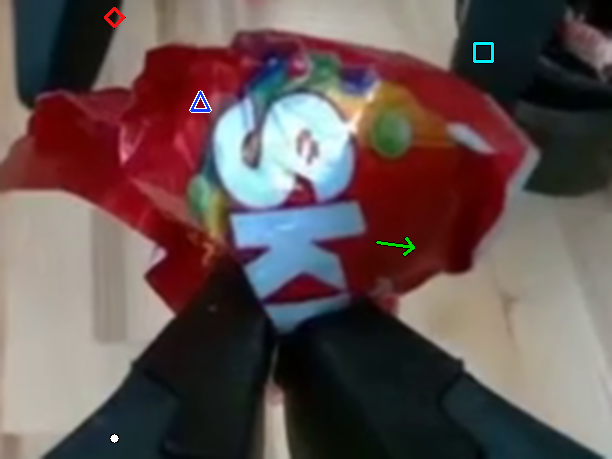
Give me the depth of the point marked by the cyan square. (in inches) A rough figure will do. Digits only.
4
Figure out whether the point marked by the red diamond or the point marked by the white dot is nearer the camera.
point marked by the white dot
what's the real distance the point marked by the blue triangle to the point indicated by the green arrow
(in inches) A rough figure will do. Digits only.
1
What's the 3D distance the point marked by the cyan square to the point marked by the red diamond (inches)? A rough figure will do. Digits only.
2
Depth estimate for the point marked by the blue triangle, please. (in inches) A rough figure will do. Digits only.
4
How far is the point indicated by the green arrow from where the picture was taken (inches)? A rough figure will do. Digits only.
4
